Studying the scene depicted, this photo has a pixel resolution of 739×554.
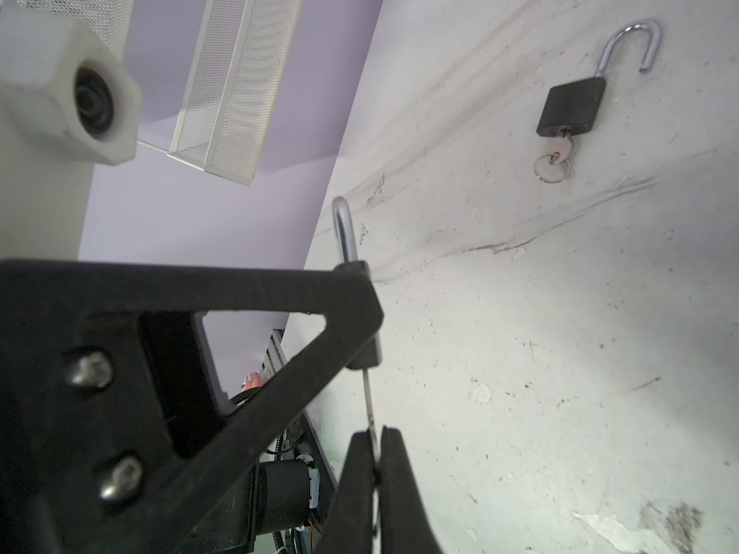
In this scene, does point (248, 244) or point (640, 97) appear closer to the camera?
point (640, 97)

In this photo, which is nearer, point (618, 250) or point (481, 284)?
point (618, 250)

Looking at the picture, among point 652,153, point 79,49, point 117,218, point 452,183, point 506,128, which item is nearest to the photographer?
point 79,49

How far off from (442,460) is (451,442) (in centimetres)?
1.6

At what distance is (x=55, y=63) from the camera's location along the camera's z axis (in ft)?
0.27

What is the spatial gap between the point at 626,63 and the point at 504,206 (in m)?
0.10

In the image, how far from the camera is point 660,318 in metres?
0.14

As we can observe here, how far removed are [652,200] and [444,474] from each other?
8.06 inches

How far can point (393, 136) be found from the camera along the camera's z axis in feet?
1.27

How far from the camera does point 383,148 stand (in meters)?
0.40

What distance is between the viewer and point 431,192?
30.1 cm

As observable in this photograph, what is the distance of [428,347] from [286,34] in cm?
39.3

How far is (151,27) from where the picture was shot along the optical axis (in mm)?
410

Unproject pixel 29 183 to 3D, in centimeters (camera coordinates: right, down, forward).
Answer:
(-9.9, -2.6, 9.1)

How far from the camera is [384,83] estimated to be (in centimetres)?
43.4

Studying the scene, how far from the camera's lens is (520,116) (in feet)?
0.76

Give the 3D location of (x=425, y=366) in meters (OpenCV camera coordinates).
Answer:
(0.047, 0.070, 0.264)

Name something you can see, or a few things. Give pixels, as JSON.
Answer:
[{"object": "key", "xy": [368, 398]}]
